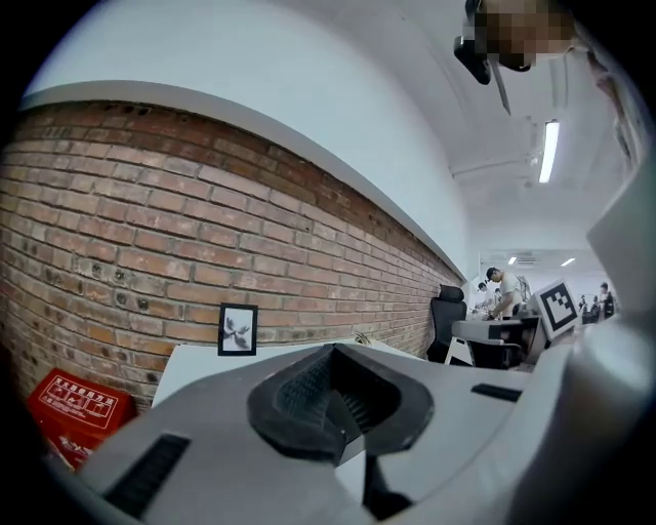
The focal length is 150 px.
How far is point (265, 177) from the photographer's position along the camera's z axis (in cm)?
46.2

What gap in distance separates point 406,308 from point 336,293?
67.8 cm

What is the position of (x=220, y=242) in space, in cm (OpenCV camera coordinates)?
(-31.7, -6.4, 39.1)

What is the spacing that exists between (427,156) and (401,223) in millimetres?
854

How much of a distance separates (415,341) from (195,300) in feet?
5.032

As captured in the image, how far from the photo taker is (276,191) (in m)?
0.487

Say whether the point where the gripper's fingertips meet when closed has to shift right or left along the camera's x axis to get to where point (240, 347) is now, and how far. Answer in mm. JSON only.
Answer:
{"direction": "left", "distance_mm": 265}

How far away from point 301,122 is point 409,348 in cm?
155.6

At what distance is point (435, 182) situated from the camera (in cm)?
112.1

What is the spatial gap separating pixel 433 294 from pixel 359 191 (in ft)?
4.459

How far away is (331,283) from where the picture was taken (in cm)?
63.2

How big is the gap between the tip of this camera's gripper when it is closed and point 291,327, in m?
0.473

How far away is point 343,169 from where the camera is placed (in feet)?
1.721

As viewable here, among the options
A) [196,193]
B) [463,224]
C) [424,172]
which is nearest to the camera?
[196,193]

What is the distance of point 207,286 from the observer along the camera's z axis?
369mm

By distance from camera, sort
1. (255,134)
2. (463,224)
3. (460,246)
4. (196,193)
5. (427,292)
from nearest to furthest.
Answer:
(196,193) → (255,134) → (427,292) → (460,246) → (463,224)

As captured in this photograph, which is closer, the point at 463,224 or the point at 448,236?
the point at 448,236

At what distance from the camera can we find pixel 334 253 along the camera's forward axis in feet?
2.097

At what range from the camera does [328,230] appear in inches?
24.42

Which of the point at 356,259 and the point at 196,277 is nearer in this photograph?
the point at 196,277

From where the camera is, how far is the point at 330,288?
0.628 meters

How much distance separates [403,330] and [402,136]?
4.405ft

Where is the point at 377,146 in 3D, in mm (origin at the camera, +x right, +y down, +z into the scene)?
(223, -557, 604)

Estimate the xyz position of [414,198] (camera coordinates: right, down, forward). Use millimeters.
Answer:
(507, -398, 819)

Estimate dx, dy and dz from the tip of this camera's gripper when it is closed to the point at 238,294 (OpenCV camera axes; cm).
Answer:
(-28.5, 3.8, 31.2)

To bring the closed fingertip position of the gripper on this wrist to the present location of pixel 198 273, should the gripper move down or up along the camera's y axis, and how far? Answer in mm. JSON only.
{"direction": "up", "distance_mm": 29}

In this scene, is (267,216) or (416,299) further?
(416,299)
